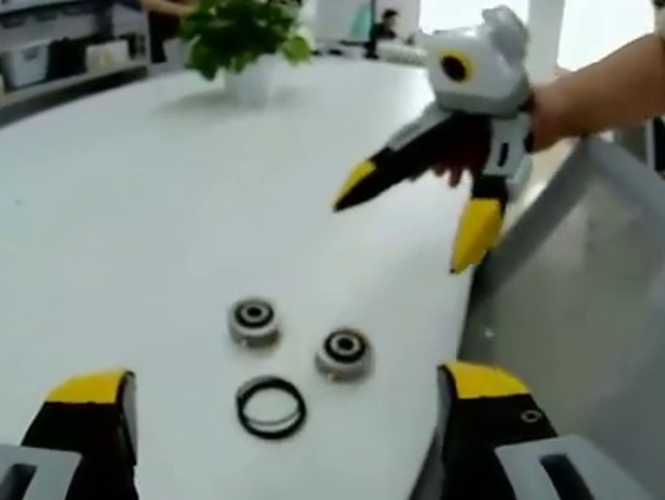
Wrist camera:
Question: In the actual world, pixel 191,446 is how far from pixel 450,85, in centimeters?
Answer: 31.1

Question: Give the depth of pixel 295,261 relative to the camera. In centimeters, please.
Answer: 35.8

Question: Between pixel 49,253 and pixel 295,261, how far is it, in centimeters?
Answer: 28.1

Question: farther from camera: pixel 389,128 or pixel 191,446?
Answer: pixel 389,128

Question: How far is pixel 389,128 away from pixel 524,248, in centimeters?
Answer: 49.3

